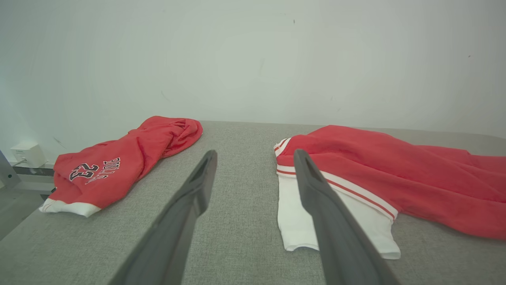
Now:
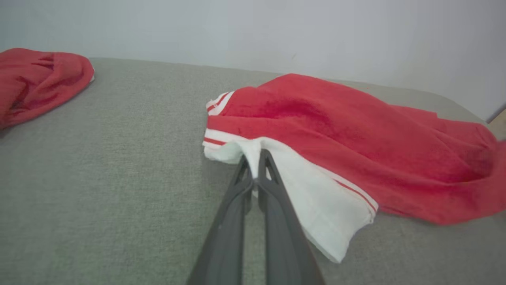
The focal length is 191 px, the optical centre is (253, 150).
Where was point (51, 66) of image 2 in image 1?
[182, 126]
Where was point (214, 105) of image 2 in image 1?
[278, 147]
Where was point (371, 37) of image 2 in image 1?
[410, 90]
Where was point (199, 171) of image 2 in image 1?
[269, 186]
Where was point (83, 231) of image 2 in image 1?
[208, 211]
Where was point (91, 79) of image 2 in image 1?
[202, 133]
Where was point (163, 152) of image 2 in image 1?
[247, 175]
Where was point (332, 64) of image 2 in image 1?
[375, 114]
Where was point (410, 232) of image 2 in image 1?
[433, 241]
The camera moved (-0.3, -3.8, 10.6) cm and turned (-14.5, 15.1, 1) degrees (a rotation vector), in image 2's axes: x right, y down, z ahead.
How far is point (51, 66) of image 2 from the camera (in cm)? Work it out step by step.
Same point in image 1: (182, 126)
Lens distortion: too large to triangulate
Estimated depth ≈ 21.1 cm
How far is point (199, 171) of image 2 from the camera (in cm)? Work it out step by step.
Same point in image 1: (269, 186)
Lens distortion: small
Without the rotation = (269, 186) rotated by (14.5, -15.1, -1) degrees = (218, 137)
Parallax in y = 137 − 171 = -34 px
Pixels from centre = 137 − 150 = -13 px
Depth = (focal length × move down − pixels from centre × move ahead) / parallax = (191 × (-3.8) − (-13) × 10.6) / (-34) = (-725.8 − (-137.8)) / (-34) = -588 / (-34) = 17.3 cm
